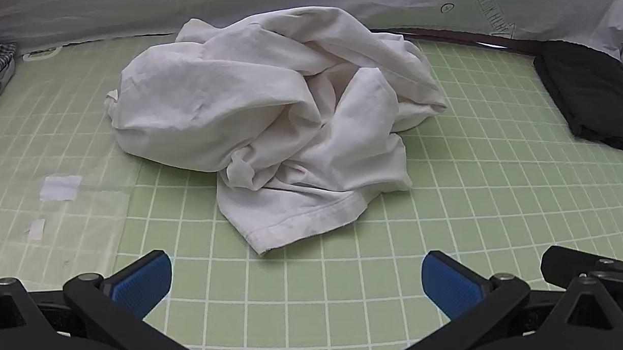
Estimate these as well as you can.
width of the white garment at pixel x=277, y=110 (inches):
9.3
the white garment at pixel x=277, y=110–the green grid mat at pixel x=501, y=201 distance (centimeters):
29.9
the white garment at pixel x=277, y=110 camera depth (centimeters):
38.2
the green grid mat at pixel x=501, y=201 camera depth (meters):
0.430
